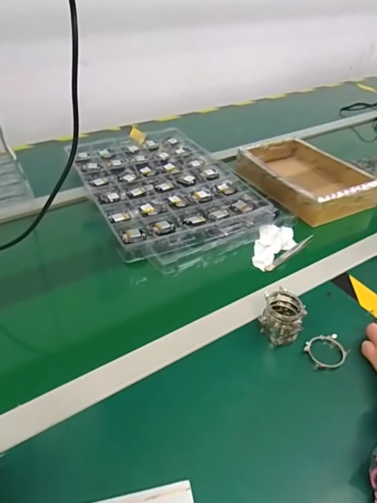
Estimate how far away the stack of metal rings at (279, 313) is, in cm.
49.0
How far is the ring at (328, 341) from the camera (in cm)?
47.7
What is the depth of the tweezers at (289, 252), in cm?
64.0
